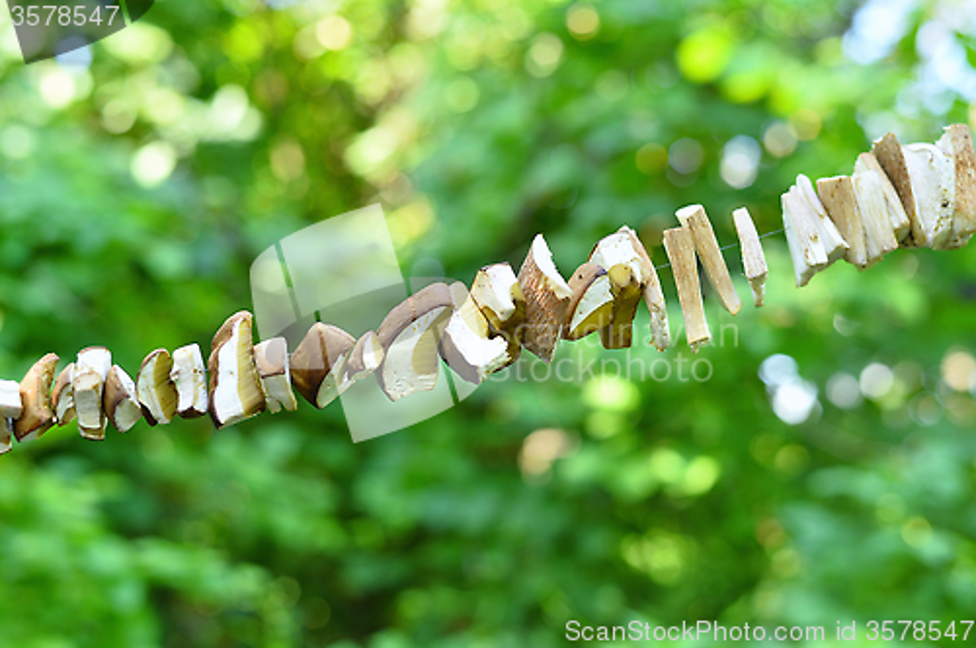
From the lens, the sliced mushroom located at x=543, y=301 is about 39.1 centimetres away.
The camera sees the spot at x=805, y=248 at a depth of 40.5 centimetres.
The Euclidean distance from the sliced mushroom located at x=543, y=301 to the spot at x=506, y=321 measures 1.6 centimetres.
